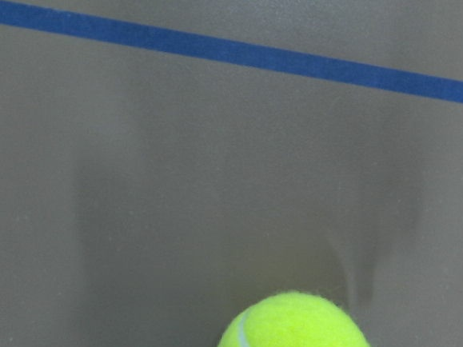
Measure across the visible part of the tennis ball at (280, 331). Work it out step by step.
Real size ~ 5.4 cm
Opposite edges: (225, 331), (360, 331)
Size in the image = 360 - 225 = 135 px
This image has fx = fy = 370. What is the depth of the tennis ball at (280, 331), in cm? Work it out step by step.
Depth = focal length * real size / size in the image = 370 * 5.4 / 135 = 14.8 cm
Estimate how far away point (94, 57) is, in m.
0.16
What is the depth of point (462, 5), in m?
0.17
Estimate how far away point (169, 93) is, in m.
0.17
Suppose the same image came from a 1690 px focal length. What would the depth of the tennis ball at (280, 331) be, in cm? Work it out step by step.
Depth = focal length * real size / size in the image = 1690 * 5.4 / 135 = 67.6 cm
